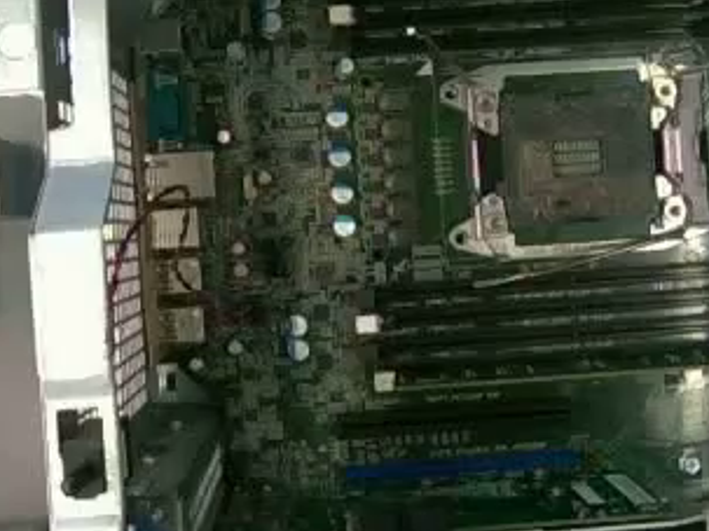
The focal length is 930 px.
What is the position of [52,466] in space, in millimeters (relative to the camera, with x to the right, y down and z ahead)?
(-67, 44, 208)

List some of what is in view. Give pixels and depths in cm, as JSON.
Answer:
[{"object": "socket", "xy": [569, 155], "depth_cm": 35.7}]

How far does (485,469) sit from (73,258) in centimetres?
19.8

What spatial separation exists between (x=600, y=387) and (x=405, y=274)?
0.285 feet

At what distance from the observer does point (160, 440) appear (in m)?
0.301

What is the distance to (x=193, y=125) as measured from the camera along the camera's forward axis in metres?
0.354

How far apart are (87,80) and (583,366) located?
0.225 m

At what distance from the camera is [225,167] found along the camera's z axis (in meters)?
0.355

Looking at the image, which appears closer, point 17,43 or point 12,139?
point 17,43

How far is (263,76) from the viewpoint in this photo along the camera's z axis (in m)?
0.355

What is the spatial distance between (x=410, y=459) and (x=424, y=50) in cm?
15.7

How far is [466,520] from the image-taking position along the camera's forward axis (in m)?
0.304

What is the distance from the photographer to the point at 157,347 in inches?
13.07

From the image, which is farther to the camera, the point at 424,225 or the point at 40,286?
the point at 424,225

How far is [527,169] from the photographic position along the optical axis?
35.6 cm

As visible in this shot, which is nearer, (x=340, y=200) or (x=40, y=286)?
(x=40, y=286)

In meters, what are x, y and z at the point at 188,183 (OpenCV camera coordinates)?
(-0.059, -0.029, 0.326)

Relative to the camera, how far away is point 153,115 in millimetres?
343
